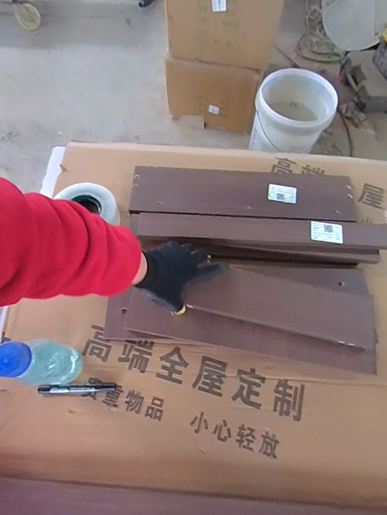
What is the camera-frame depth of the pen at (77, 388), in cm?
49.7
